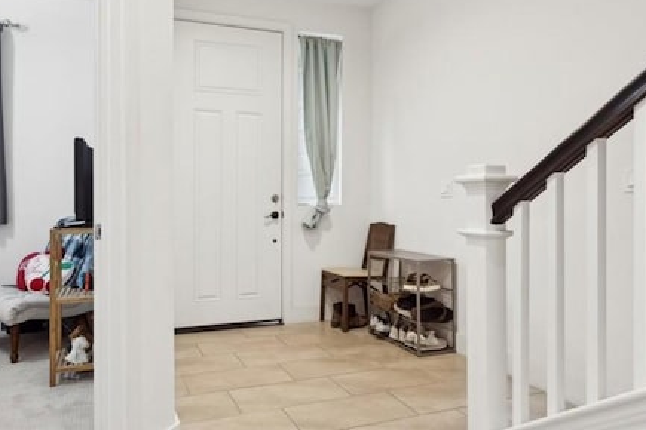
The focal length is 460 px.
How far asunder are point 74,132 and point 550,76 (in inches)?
138

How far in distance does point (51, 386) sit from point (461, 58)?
323cm

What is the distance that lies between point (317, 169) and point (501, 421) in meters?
2.66

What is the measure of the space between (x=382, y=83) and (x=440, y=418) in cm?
271

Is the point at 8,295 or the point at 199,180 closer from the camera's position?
the point at 8,295

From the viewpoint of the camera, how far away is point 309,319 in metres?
4.02

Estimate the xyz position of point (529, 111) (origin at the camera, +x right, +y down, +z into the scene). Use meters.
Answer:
(1.16, -0.59, 2.74)

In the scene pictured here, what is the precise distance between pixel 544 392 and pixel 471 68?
6.50ft

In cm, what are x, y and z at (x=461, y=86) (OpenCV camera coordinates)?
(92, -87, 322)

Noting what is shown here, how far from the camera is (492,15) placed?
2956 mm

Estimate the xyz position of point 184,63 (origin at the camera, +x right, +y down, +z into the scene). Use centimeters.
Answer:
(-109, -119, 349)

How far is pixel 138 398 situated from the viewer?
1.65m

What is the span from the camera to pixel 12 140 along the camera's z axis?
3543 mm

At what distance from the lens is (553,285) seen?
1.41 meters

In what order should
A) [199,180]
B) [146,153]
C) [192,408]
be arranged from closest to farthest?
[146,153]
[192,408]
[199,180]

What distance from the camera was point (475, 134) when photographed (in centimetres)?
311

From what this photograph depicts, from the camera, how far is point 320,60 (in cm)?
395

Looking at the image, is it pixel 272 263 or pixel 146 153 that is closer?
pixel 146 153

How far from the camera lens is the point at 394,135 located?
3892 mm

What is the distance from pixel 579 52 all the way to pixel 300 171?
2.20m

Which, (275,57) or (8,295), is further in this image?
(275,57)

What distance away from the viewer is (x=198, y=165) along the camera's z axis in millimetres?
3586

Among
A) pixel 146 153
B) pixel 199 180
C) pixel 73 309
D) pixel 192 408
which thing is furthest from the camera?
pixel 199 180
